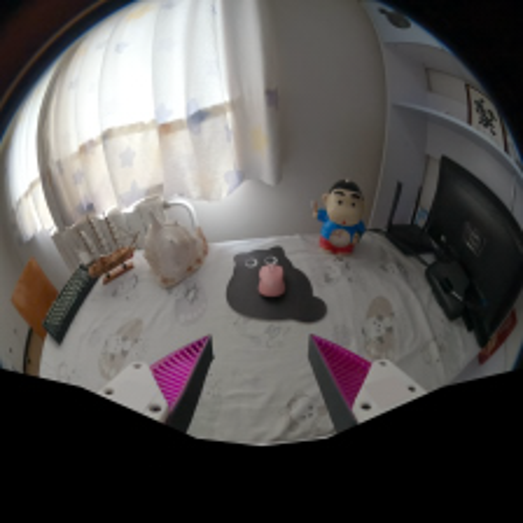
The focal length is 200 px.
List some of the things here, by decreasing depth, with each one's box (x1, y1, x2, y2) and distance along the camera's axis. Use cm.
1. cartoon boy figurine: [313, 180, 367, 254], 54.9 cm
2. pink computer mouse: [259, 264, 285, 297], 49.8 cm
3. black mouse pad: [226, 245, 327, 322], 48.3 cm

